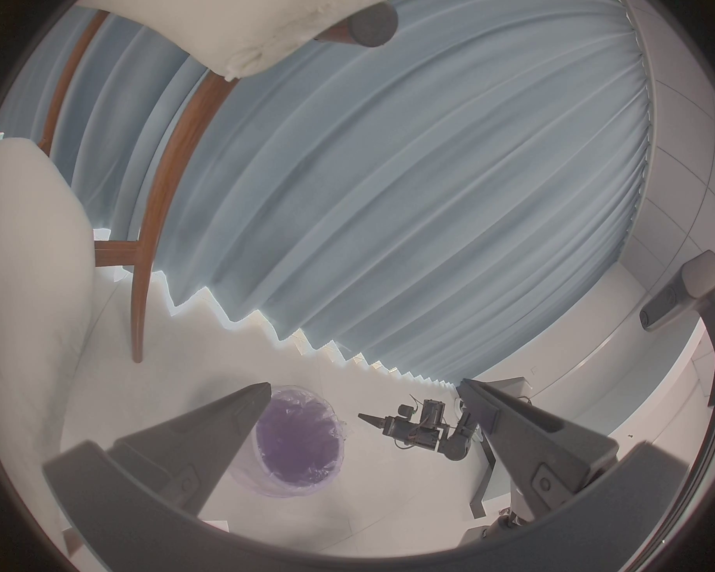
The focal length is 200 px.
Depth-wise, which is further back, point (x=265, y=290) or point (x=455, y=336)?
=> I'd go with point (x=455, y=336).
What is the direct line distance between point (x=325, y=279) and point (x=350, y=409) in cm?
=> roughly 62.1 centimetres
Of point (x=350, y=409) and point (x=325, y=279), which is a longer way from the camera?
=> My answer is point (x=350, y=409).
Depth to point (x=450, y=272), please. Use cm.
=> 77.1 centimetres, roughly.
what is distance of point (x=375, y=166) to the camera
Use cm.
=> Roughly 40.6 centimetres from the viewpoint.
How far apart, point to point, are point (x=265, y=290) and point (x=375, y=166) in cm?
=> Approximately 46.9 centimetres.
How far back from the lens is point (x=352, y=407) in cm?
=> Around 86.1 centimetres.
